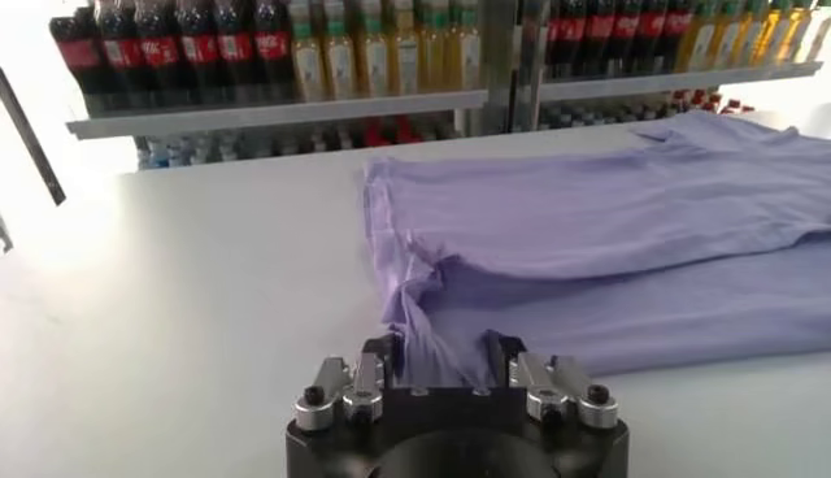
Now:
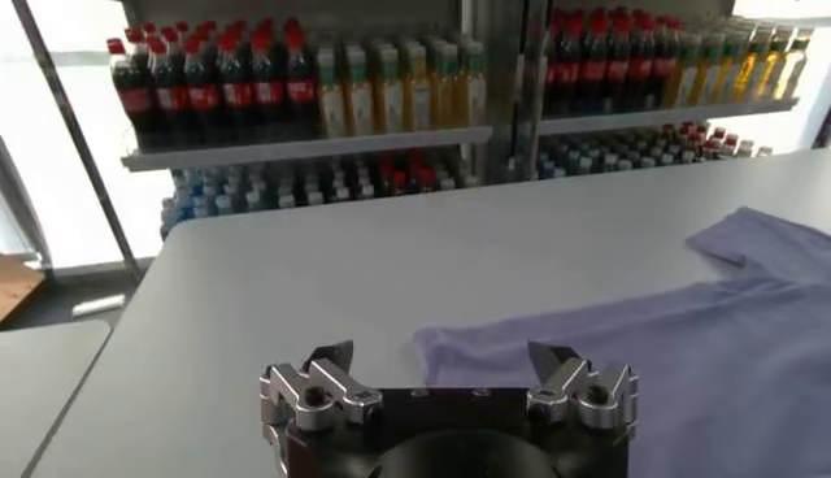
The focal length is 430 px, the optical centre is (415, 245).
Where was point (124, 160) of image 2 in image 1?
[69, 125]
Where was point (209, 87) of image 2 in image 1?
[165, 40]
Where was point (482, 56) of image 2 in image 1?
[476, 11]
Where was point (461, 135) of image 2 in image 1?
[454, 100]
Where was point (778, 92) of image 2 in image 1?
[801, 55]
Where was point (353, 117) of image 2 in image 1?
[333, 78]
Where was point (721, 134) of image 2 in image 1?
[736, 104]
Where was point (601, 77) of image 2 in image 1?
[609, 34]
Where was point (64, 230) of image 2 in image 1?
[26, 212]
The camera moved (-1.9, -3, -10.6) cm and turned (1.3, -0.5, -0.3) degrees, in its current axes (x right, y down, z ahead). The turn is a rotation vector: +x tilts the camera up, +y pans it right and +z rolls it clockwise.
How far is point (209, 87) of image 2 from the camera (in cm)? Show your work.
Same point in image 1: (165, 40)
Lens distortion: small
Corrected for the turn = (165, 40) rotated by (-1.3, 0.5, 0.3) degrees = (174, 52)
Parallax in x = 174 − 209 = -35 px
Pixels from centre = 174 − 415 = -241 px
Depth = (focal length × move right − pixels from centre × move ahead) ÷ parallax = (430 × (-1.9) − (-241) × (-10.6)) ÷ (-35) = (-817 − 2554.6) ÷ (-35) = -3371.6 ÷ (-35) = 96.3 cm
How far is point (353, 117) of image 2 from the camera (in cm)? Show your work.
Same point in image 1: (333, 78)
Lens distortion: small
Corrected for the turn = (333, 78) rotated by (-1.3, 0.5, 0.3) degrees = (338, 89)
Parallax in y = 89 − 117 = -28 px
Pixels from centre = 89 − 245 = -156 px
Depth = (focal length × move down − pixels from centre × move ahead) ÷ parallax = (430 × (-3) − (-156) × (-10.6)) ÷ (-28) = (-1290 − 1653.6) ÷ (-28) = -2943.6 ÷ (-28) = 105.1 cm
